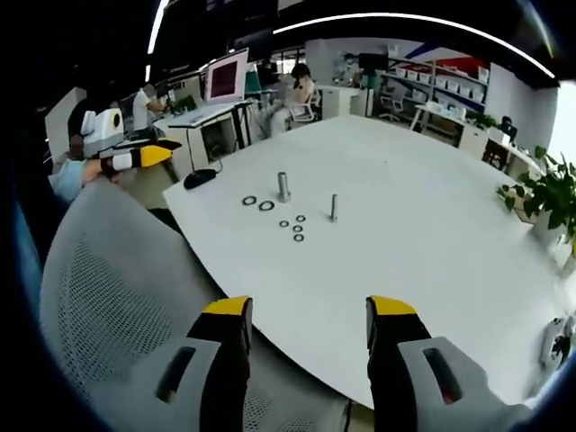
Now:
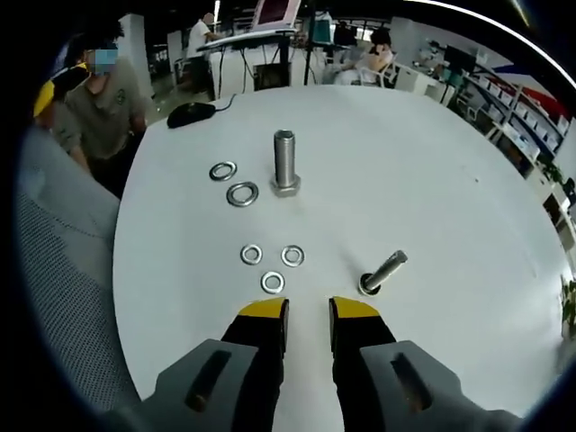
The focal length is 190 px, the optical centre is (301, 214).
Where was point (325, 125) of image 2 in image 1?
[288, 165]
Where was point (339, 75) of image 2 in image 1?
[274, 116]
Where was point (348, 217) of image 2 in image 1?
[316, 200]
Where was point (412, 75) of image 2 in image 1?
[334, 92]
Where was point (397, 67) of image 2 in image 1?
[320, 91]
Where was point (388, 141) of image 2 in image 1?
[324, 162]
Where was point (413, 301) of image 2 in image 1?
[358, 219]
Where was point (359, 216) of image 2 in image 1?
[321, 198]
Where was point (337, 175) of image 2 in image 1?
[304, 186]
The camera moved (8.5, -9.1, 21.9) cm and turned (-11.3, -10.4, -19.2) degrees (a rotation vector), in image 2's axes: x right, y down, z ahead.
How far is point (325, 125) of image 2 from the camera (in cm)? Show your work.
Match in image 1: (288, 165)
Lens distortion: too large to triangulate
Depth ≈ 30.6 cm
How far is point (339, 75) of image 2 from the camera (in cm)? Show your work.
Match in image 1: (274, 116)
Lens distortion: too large to triangulate
Depth ≈ 158.3 cm
